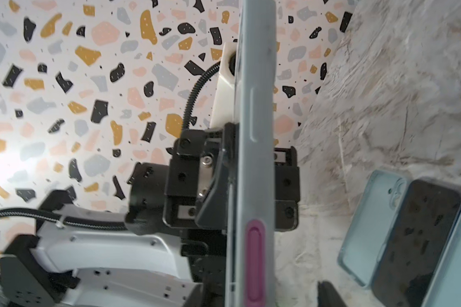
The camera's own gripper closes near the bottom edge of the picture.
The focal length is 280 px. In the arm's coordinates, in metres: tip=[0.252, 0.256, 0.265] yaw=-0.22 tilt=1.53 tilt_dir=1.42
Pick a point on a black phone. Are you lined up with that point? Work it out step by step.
Black phone: pixel (417, 249)
Where the gripper would land if it went straight down: below the image
Offset right in the image ≈ -0.057 m
Offset up in the image ≈ 0.153 m
Image right, in the arm's axes = (cos(yaw), sin(yaw)) = (cos(-0.22), sin(-0.22)) = (0.976, -0.218)
Image up, in the arm's axes = (-sin(yaw), cos(yaw)) = (0.218, 0.976)
Move = offset right × image right + offset up × image up = -0.057 × (0.976, -0.218) + 0.153 × (0.218, 0.976) = (-0.022, 0.162) m
Target = tip + move = (0.252, 0.256) + (-0.022, 0.162) = (0.230, 0.418) m
Distance to move = √((-0.022)² + 0.162²) = 0.163 m
Lined up (within 0.02 m)? 0.163 ≥ 0.02, so no
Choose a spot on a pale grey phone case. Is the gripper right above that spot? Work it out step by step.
Pale grey phone case: pixel (254, 133)
Where the gripper would land if it went straight down: below the image
Offset right in the image ≈ 0.043 m
Offset up in the image ≈ 0.017 m
Image right, in the arm's axes = (cos(yaw), sin(yaw)) = (cos(-0.22), sin(-0.22)) = (0.976, -0.218)
Image up, in the arm's axes = (-sin(yaw), cos(yaw)) = (0.218, 0.976)
Move = offset right × image right + offset up × image up = 0.043 × (0.976, -0.218) + 0.017 × (0.218, 0.976) = (0.046, 0.007) m
Target = tip + move = (0.252, 0.256) + (0.046, 0.007) = (0.298, 0.263) m
Distance to move = √(0.046² + 0.007²) = 0.047 m
Lined up (within 0.02 m)? 0.047 ≥ 0.02, so no
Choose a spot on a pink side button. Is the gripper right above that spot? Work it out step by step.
Pink side button: pixel (255, 266)
Where the gripper would land if it went straight down: below the image
Offset right in the image ≈ 0.025 m
Offset up in the image ≈ -0.009 m, ignoring height (the point only appears above the landing spot because of the viewpoint)
Image right, in the arm's axes = (cos(yaw), sin(yaw)) = (cos(-0.22), sin(-0.22)) = (0.976, -0.218)
Image up, in the arm's axes = (-sin(yaw), cos(yaw)) = (0.218, 0.976)
Move = offset right × image right + offset up × image up = 0.025 × (0.976, -0.218) + (-0.009) × (0.218, 0.976) = (0.022, -0.014) m
Target = tip + move = (0.252, 0.256) + (0.022, -0.014) = (0.274, 0.242) m
Distance to move = √(0.022² + (-0.014)²) = 0.026 m
Lined up (within 0.02 m)? 0.026 ≥ 0.02, so no
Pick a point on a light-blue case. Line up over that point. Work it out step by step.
Light-blue case: pixel (372, 228)
Where the gripper would land if it went straight down: below the image
Offset right in the image ≈ -0.102 m
Offset up in the image ≈ 0.220 m
Image right, in the arm's axes = (cos(yaw), sin(yaw)) = (cos(-0.22), sin(-0.22)) = (0.976, -0.218)
Image up, in the arm's axes = (-sin(yaw), cos(yaw)) = (0.218, 0.976)
Move = offset right × image right + offset up × image up = -0.102 × (0.976, -0.218) + 0.220 × (0.218, 0.976) = (-0.052, 0.237) m
Target = tip + move = (0.252, 0.256) + (-0.052, 0.237) = (0.200, 0.493) m
Distance to move = √((-0.052)² + 0.237²) = 0.243 m
Lined up before moving (within 0.02 m)? 0.243 ≥ 0.02, so no
